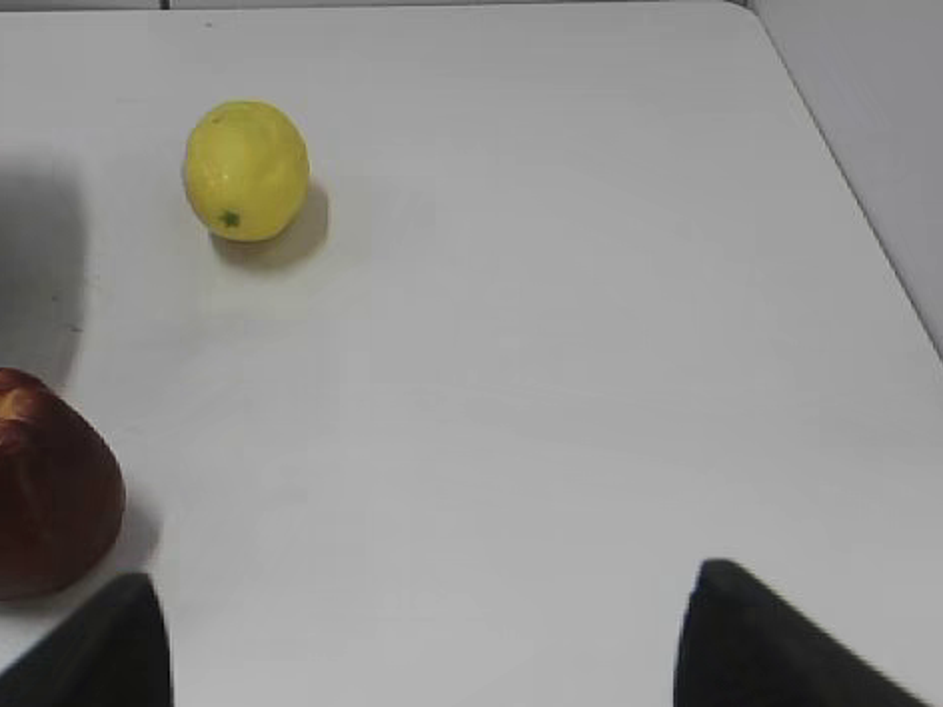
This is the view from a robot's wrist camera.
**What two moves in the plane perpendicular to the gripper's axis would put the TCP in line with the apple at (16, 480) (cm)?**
13.1 centimeters left, 7.0 centimeters down

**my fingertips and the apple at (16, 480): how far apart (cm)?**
roughly 24.2 centimeters

